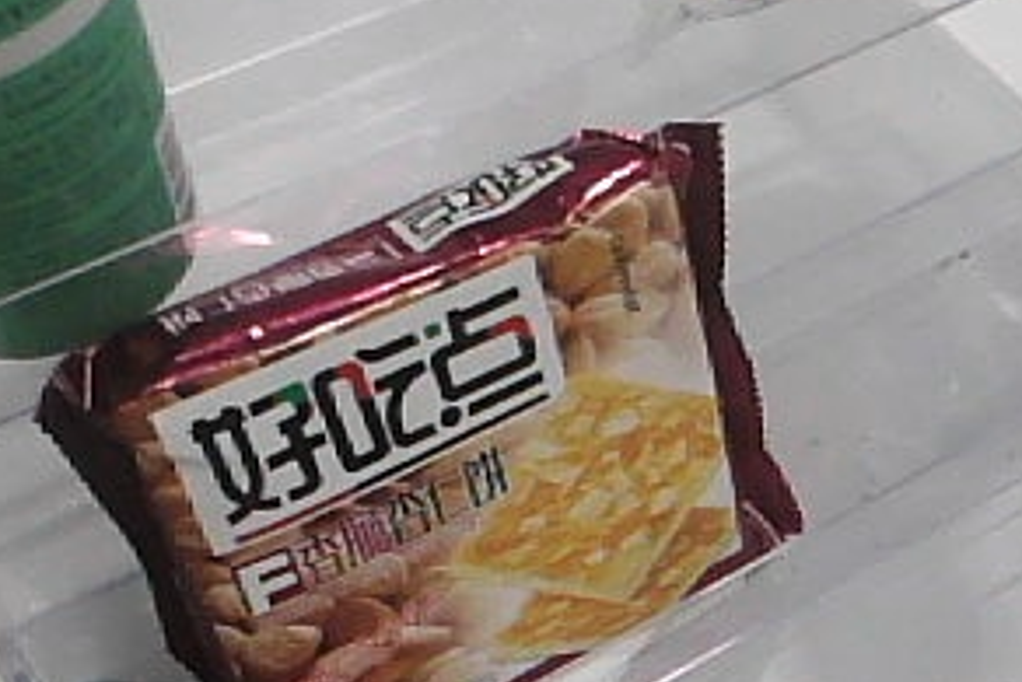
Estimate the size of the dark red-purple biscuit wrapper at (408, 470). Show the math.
True size ≈ 13.4 cm
Opposite edges: (155, 597), (725, 312)
Size in pixels = √((725 − 155)² + (597 − 312)²) = 637 px
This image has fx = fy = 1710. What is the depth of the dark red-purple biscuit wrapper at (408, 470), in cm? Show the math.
Distance = focal length × true size / size in pixels = 1710 × 13.4 / 637 = 36.0 cm
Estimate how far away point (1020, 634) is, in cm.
43.6
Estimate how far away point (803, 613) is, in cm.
43.8
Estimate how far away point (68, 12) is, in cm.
30.4
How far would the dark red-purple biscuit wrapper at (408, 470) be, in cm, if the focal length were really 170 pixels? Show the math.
Distance = focal length × true size / size in pixels = 170 × 13.4 / 637 = 3.6 cm
